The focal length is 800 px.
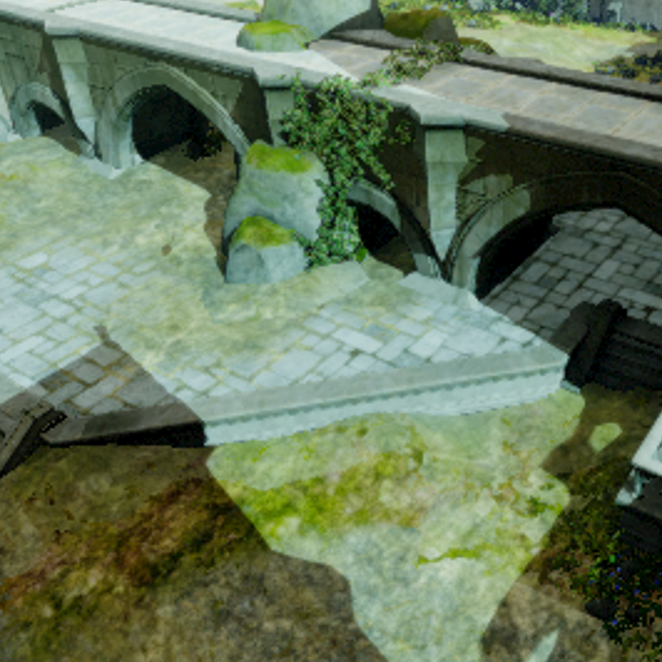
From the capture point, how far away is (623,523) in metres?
14.9

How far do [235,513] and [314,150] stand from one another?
9.33 m

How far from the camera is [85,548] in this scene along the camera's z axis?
1683 centimetres

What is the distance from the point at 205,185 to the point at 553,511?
53.7 feet

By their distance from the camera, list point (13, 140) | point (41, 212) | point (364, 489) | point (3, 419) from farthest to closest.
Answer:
point (13, 140) → point (41, 212) → point (3, 419) → point (364, 489)

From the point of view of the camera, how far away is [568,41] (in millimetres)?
39297

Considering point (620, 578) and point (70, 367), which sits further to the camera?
point (70, 367)

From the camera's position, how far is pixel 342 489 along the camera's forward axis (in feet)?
56.2

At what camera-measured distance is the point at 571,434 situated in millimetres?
17229

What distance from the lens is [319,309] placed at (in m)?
20.6

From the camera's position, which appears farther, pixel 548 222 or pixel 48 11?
pixel 48 11

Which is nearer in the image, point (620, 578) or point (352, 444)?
point (620, 578)

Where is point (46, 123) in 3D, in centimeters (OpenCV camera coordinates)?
(-1037, -803, 3186)

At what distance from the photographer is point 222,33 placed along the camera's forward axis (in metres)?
24.8

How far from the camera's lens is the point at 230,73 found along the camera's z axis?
22069 mm

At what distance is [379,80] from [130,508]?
11187mm

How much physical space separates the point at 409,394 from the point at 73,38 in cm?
1651

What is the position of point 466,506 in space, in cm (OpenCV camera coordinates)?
(283, 345, 1638)

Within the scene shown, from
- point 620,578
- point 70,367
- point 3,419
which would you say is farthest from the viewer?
point 70,367

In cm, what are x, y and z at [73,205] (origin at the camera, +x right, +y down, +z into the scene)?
(-782, -416, 2691)

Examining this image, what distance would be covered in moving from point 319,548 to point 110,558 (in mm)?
3793

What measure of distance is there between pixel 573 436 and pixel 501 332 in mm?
3125

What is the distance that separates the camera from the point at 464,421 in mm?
18076
